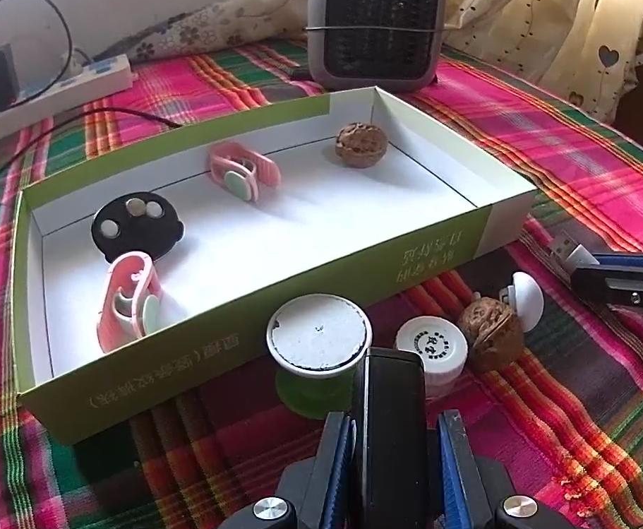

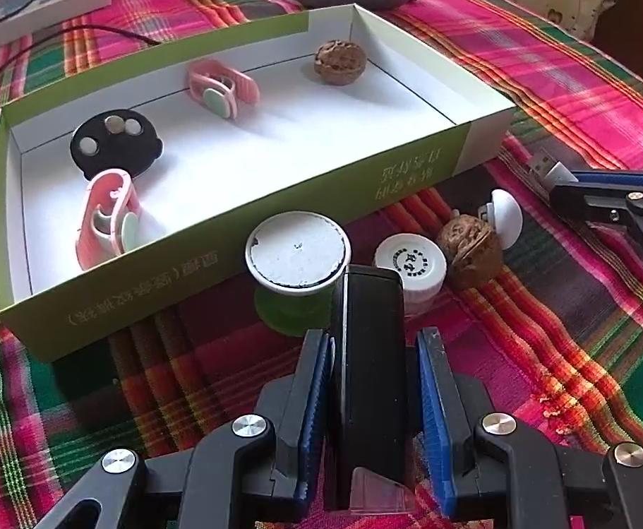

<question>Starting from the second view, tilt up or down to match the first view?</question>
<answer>Up</answer>
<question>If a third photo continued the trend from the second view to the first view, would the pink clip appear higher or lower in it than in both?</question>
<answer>Lower</answer>
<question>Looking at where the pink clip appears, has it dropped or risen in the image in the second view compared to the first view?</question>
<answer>Risen</answer>
